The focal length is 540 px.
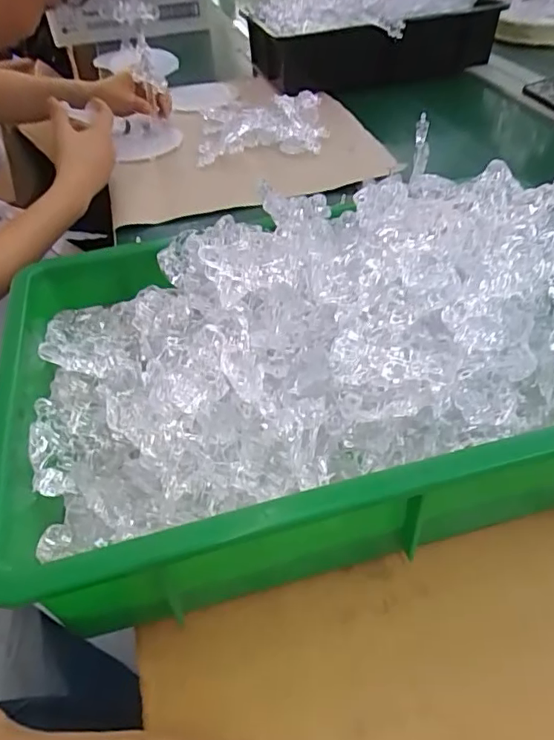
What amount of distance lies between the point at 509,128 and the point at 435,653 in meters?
1.222

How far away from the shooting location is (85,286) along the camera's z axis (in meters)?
0.422

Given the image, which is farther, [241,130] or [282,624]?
[241,130]

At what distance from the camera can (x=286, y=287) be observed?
1.139 feet

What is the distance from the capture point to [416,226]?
332 millimetres

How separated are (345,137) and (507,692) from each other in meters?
0.709

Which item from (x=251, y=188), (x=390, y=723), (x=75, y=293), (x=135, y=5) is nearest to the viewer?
(x=390, y=723)

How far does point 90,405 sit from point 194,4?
1302 millimetres

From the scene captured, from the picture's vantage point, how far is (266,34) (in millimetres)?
1005

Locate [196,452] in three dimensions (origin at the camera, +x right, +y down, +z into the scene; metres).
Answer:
(-0.045, 0.046, 0.298)

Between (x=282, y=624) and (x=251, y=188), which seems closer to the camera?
(x=282, y=624)

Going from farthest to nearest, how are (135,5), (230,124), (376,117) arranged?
(135,5), (376,117), (230,124)

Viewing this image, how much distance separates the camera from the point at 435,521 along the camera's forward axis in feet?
1.026

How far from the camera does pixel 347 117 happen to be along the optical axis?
818 millimetres

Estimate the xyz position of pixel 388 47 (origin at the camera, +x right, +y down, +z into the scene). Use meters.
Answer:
(0.181, -0.525, 0.896)

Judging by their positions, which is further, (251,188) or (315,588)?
(251,188)

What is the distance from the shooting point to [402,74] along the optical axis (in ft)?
3.178

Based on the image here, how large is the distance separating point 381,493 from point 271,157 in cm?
62.2

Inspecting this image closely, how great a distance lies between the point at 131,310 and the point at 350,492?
0.234 meters

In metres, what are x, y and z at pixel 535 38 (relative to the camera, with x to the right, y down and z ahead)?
(0.458, -0.589, 0.984)

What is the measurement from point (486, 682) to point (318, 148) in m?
0.675

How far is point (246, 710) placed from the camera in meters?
0.267

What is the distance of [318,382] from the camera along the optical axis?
31.3 centimetres
